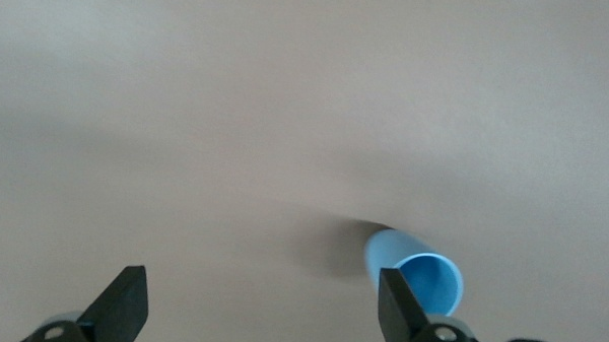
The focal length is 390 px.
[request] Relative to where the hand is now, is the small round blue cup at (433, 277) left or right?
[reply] I'm going with right.
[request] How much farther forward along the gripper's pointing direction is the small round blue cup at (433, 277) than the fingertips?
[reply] 237 mm more.
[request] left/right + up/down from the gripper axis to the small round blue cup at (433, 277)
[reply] Shift 163 mm to the right and 100 mm down.
